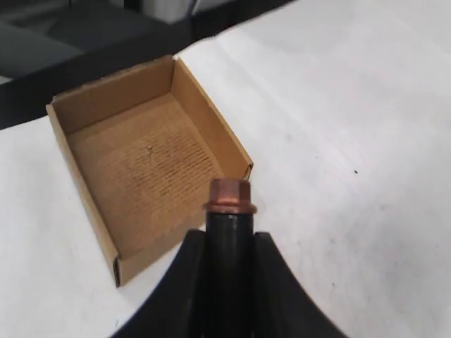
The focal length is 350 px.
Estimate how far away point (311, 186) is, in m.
0.344
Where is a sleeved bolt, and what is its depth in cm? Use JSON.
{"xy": [230, 201], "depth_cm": 11.2}
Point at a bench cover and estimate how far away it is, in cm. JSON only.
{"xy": [353, 106], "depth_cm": 43.7}
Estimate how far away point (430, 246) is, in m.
0.324
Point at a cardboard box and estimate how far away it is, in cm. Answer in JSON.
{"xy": [141, 161], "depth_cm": 33.0}
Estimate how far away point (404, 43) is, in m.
0.558
